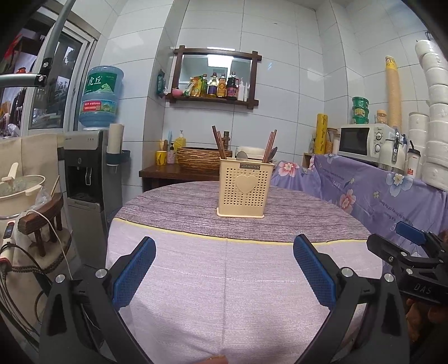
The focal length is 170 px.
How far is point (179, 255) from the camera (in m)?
0.286
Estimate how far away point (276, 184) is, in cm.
102.4
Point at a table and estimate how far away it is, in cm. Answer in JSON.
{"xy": [196, 280], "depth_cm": 23.2}
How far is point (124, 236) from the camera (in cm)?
31.2
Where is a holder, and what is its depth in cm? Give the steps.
Pixel: (243, 187)
Endpoints: (219, 186), (268, 190)
Size in pixels = sqrt((268 - 219)**2 + (190 - 186)**2) = 49 px
Actual size ~ 13.2 cm
Distance from the camera = focal length * actual size / size in pixels = 170 * 13.2 / 49 = 45.8 cm
